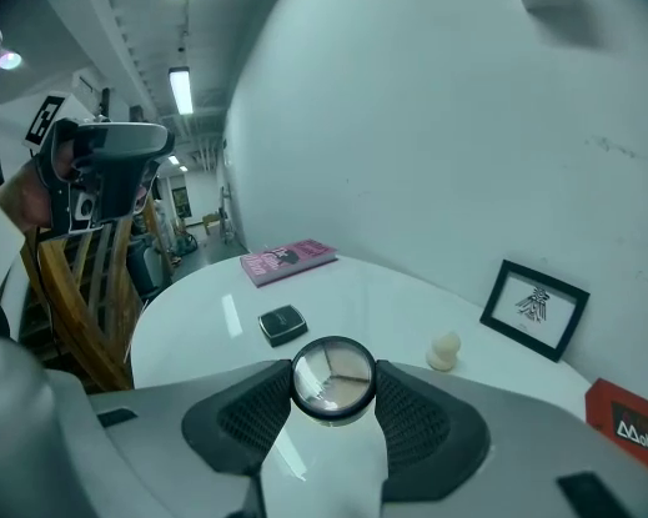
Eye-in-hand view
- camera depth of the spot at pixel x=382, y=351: 24.0 centimetres
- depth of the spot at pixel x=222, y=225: 368.2 centimetres
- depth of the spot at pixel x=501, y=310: 23.3 centimetres
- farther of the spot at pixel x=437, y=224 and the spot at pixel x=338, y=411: the spot at pixel x=437, y=224
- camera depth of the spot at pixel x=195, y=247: 352.3 centimetres
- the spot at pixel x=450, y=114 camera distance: 25.9 centimetres
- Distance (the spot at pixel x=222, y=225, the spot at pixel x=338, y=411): 424.4 centimetres
